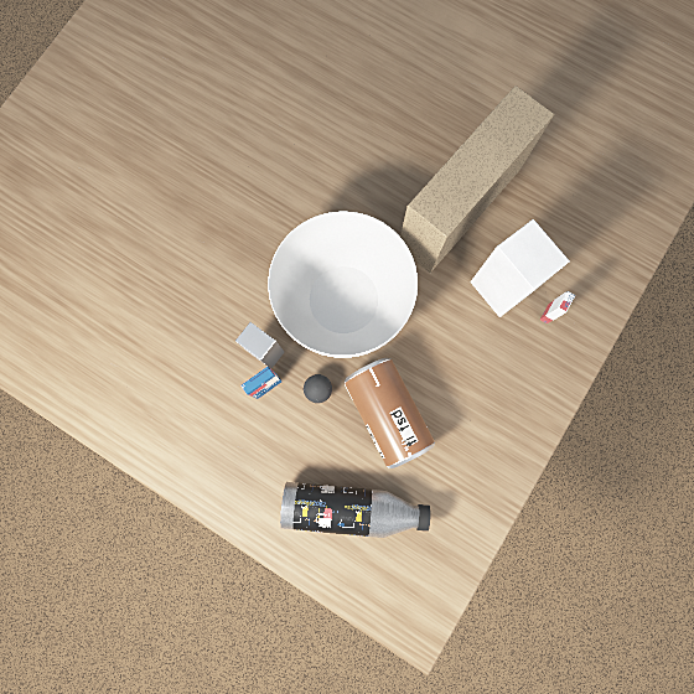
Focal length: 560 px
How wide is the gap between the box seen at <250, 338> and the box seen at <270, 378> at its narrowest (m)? 0.009m
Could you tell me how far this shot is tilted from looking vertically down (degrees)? 9°
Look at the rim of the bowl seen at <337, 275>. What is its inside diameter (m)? 0.174m
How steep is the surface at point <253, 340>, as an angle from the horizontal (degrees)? 0°
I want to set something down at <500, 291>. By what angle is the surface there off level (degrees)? 90°
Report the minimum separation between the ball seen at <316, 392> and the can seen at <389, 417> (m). 0.017m
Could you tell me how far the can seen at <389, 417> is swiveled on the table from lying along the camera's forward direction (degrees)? 24°
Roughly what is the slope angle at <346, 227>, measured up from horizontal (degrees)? 72°
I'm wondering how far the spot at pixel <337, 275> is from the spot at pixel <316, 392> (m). 0.163m
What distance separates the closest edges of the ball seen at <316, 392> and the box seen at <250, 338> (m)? 0.048m
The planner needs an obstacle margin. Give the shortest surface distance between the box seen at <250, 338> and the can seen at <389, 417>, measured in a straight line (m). 0.089m
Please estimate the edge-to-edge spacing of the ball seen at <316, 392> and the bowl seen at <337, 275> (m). 0.032m
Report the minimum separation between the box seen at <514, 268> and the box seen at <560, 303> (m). 0.027m
